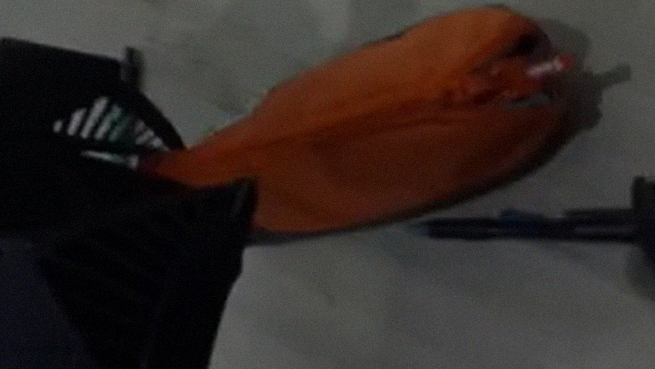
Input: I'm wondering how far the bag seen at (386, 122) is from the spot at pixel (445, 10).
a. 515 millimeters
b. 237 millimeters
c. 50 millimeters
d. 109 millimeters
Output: d
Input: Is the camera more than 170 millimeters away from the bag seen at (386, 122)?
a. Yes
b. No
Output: a
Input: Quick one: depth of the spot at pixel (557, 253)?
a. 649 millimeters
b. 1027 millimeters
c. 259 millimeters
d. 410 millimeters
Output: d
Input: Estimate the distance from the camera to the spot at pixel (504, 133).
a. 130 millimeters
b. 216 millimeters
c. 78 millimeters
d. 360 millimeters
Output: d
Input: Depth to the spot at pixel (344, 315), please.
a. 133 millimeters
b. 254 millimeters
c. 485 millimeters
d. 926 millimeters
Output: c
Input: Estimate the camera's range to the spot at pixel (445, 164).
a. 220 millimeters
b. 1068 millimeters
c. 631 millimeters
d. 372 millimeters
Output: d
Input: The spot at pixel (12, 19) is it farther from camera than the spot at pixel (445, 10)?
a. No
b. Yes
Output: b
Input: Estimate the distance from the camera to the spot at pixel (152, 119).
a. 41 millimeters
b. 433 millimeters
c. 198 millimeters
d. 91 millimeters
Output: b
